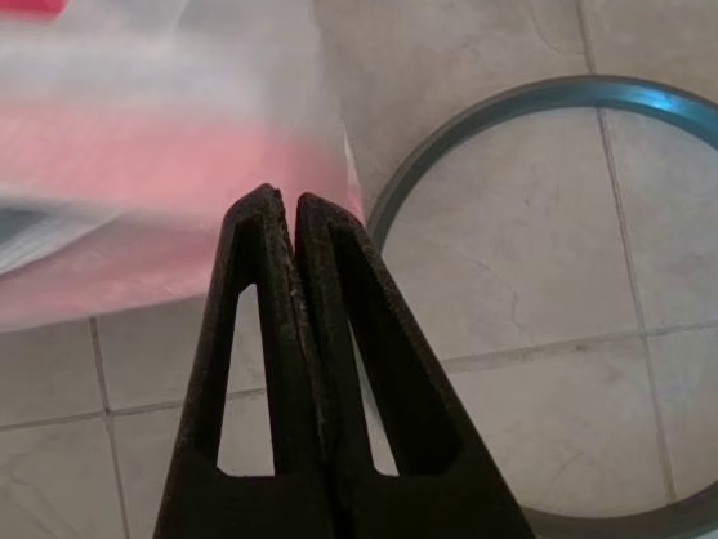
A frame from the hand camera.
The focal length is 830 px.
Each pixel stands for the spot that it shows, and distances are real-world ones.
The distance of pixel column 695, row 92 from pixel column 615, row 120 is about 4 cm.
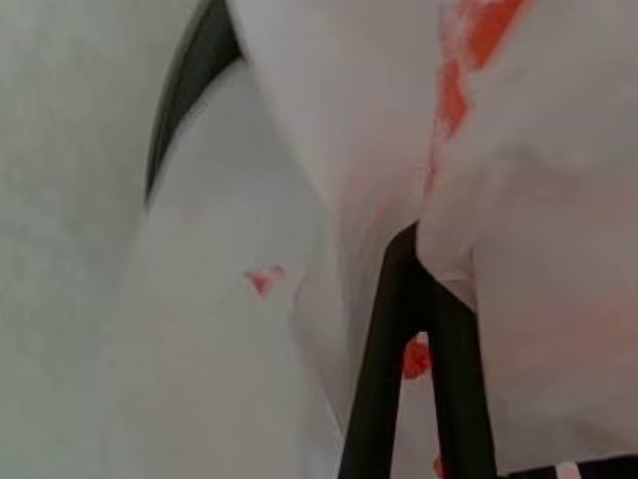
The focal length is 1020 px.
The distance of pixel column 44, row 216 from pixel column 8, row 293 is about 5 cm.
